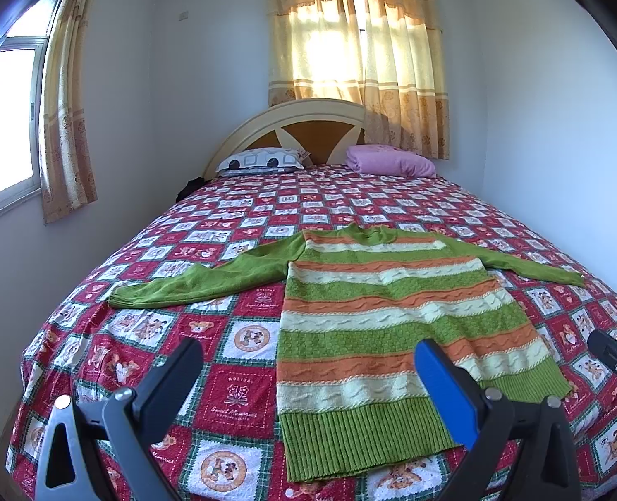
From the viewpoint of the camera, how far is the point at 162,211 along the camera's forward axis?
203.0 cm

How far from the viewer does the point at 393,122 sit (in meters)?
1.766

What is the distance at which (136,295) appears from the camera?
0.421 m

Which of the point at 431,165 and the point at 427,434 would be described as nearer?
the point at 427,434

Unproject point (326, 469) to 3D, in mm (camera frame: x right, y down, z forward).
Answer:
(17, 199, 168)

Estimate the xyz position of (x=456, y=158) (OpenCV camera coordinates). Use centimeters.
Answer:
(135.0, -86.8, 194.2)

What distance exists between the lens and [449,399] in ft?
0.235

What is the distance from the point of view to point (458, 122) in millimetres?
1800

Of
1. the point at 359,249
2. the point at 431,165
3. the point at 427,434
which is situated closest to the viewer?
the point at 427,434

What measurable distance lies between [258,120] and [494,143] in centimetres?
211.8

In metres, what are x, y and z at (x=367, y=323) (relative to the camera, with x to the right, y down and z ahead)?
(0.086, 0.106, 0.353)

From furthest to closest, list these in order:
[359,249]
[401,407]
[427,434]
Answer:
[359,249]
[401,407]
[427,434]

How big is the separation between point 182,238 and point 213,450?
623mm

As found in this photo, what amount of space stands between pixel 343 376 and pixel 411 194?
3.227 feet

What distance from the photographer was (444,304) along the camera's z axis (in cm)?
36.0

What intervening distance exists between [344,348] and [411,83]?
212.0cm

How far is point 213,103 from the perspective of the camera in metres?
1.775

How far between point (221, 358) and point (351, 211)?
2.206ft

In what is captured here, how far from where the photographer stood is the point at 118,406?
0.052 metres

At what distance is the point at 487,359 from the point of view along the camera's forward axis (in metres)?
0.258

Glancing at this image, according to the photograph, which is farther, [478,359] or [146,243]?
[146,243]

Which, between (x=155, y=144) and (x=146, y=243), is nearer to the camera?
(x=146, y=243)

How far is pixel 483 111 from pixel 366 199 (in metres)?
1.998
